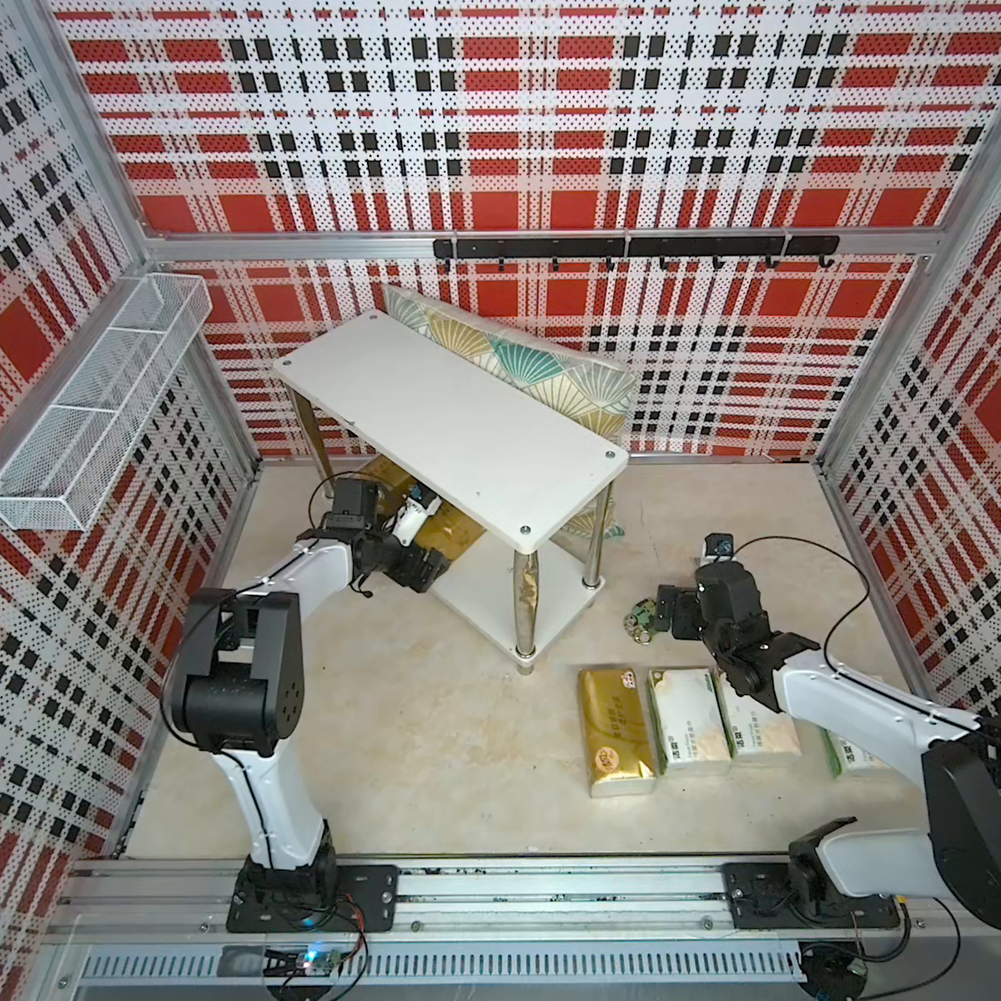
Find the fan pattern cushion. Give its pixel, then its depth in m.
(600, 399), 0.812 m
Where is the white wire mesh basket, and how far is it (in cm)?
(52, 484), 69.0 cm
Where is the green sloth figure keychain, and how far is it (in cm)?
(641, 622), 98.8 cm
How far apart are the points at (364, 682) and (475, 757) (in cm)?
21.6
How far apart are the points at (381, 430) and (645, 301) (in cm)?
51.6
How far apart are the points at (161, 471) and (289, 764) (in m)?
0.604
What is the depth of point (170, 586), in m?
1.005
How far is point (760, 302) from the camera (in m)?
1.020
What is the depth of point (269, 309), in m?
1.020
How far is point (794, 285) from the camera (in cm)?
99.2
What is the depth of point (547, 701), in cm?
91.8
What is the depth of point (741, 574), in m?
0.691
